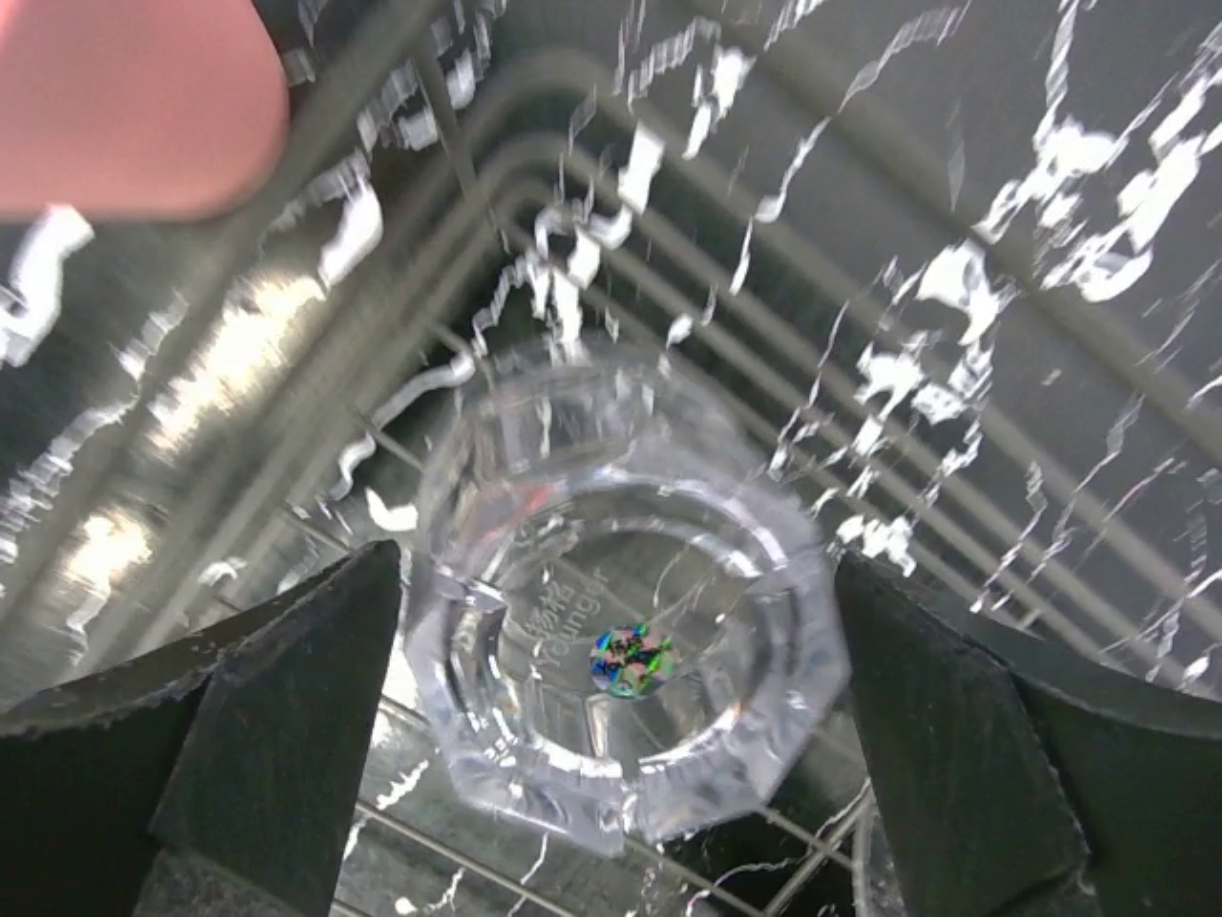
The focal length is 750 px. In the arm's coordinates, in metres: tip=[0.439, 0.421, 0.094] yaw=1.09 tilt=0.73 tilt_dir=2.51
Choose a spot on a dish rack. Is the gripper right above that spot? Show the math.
Dish rack: at (499, 199)
Spot straight below the gripper: (579, 495)
Offset right in the image ≈ -0.021 m
Offset up in the image ≈ 0.083 m
Image right, in the arm's axes = (cos(yaw), sin(yaw)) = (cos(1.09), sin(1.09)) = (0.462, 0.887)
Image up, in the arm's axes = (-sin(yaw), cos(yaw)) = (-0.887, 0.462)
Move = offset right × image right + offset up × image up = -0.021 × (0.462, 0.887) + 0.083 × (-0.887, 0.462) = (-0.083, 0.020) m
Target = tip + move = (0.439, 0.421) + (-0.083, 0.020) = (0.356, 0.441) m
Distance to move = √((-0.083)² + 0.020²) = 0.085 m
Lined up (within 0.02 m)? 0.085 ≥ 0.02, so no
